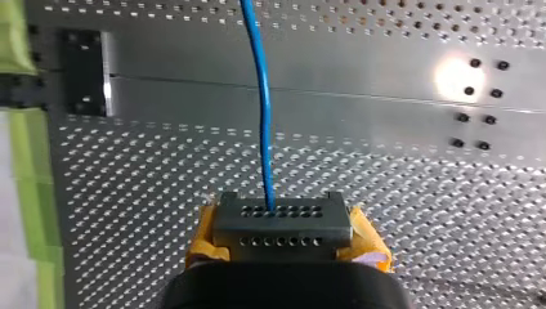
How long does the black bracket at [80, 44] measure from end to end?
around 9.6 cm
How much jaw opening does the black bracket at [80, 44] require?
around 5.2 cm
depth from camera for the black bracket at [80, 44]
around 44.8 cm
